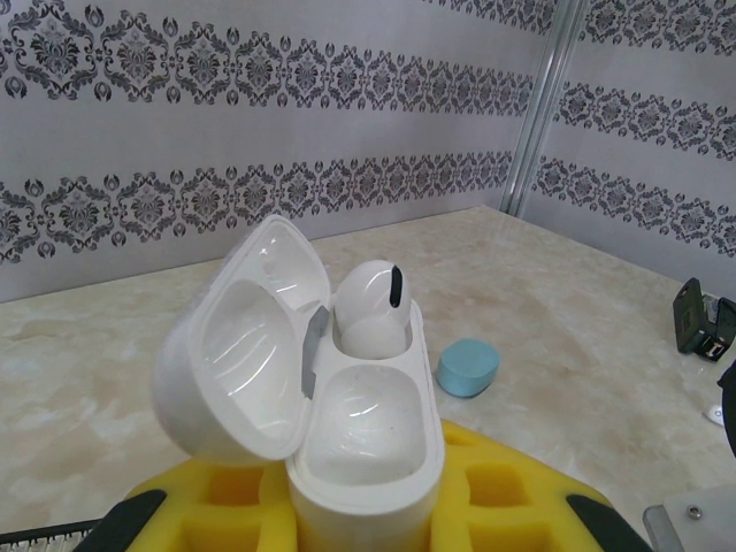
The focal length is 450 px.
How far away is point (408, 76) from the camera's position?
1.976 feet

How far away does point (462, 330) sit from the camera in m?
0.455

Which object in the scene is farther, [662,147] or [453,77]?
[662,147]

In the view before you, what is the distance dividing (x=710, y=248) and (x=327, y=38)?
0.654 meters

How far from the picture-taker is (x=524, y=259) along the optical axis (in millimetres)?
654

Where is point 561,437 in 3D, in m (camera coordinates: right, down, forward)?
(0.152, 0.119, 0.338)

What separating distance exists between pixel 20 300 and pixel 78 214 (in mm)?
90

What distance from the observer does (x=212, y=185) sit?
1.564 feet

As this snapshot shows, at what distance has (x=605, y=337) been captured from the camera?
1.587ft

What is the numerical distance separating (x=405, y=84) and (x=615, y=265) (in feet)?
1.357

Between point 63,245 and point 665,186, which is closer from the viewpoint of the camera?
point 63,245

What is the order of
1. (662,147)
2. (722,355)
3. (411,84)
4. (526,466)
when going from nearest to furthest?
1. (526,466)
2. (722,355)
3. (411,84)
4. (662,147)

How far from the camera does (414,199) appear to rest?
0.718m

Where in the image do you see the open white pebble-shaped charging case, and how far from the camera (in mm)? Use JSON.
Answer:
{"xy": [368, 449], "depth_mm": 62}

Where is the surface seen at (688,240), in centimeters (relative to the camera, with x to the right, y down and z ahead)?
(52.6, -6.2, 71.8)

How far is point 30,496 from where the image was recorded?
241 millimetres

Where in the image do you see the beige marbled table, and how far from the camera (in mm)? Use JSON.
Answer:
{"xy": [576, 298], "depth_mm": 561}

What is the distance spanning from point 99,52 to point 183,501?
41.5cm

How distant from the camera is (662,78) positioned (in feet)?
2.280
